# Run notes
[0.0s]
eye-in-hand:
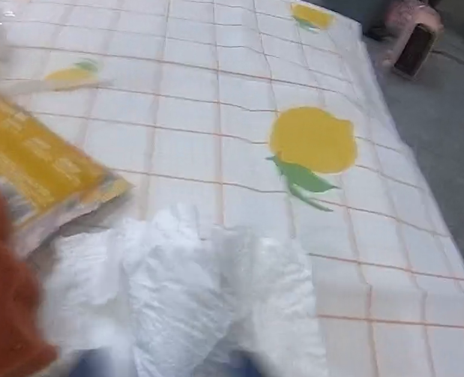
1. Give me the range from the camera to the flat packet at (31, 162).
Around 24.8 cm.
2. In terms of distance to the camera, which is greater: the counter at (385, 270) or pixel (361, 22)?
Pixel (361, 22).
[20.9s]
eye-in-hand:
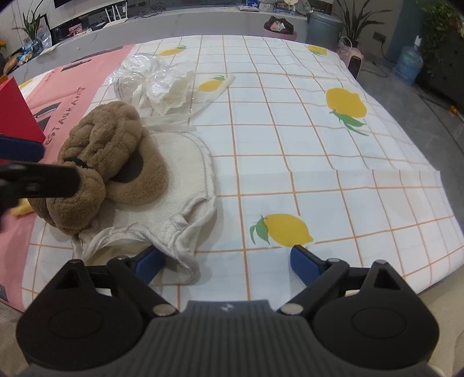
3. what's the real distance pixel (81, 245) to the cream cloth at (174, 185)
Around 9.7 cm.
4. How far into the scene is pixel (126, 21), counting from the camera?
Around 110.1 cm.
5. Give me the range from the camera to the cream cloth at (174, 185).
Around 18.8 cm.
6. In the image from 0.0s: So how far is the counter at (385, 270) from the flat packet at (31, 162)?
Around 24.6 cm.
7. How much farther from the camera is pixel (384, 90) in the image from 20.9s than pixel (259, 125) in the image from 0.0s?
84.9 cm.
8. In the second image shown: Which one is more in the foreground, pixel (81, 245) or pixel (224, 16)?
Pixel (81, 245).
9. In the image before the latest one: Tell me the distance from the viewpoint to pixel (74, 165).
Around 26.0 cm.
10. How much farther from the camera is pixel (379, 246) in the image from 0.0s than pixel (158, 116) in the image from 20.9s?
7.9 cm.
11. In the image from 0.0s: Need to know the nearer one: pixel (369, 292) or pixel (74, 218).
Pixel (74, 218).
